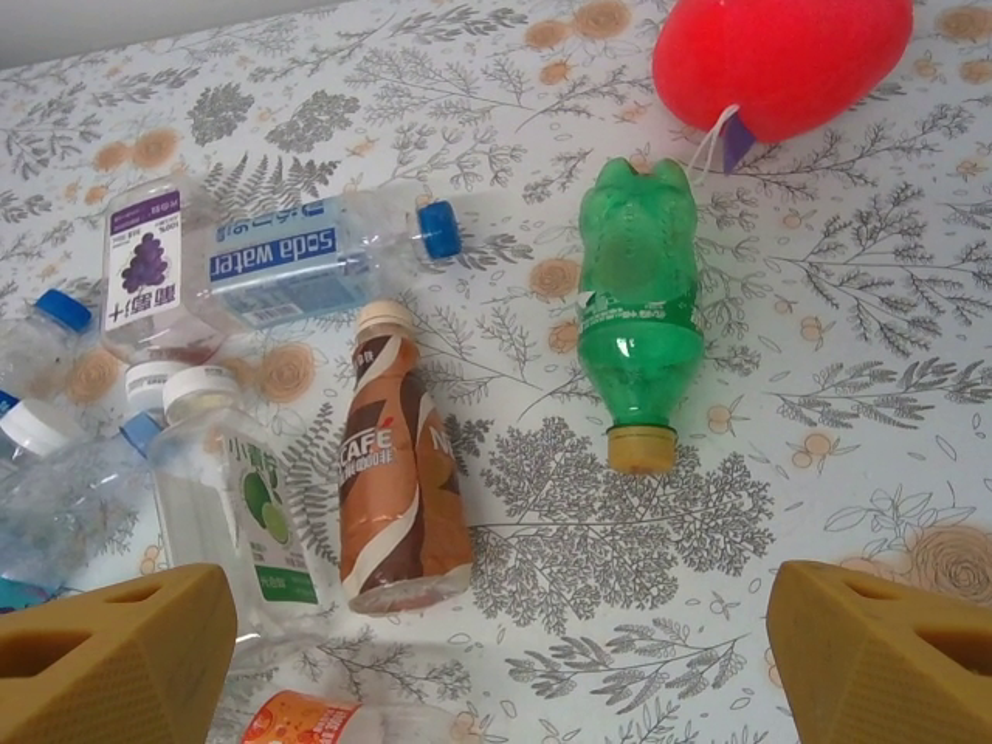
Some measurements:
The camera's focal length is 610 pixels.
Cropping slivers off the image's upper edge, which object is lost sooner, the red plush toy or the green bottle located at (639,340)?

The red plush toy

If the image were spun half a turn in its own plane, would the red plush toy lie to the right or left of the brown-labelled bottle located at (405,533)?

Left

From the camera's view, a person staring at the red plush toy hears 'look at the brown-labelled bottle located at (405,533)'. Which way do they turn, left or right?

Left

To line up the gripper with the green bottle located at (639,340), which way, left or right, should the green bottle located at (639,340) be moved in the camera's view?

Left

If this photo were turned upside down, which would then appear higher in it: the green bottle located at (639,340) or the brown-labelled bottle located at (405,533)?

The brown-labelled bottle

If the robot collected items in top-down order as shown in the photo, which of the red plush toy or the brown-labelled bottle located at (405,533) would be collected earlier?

The red plush toy

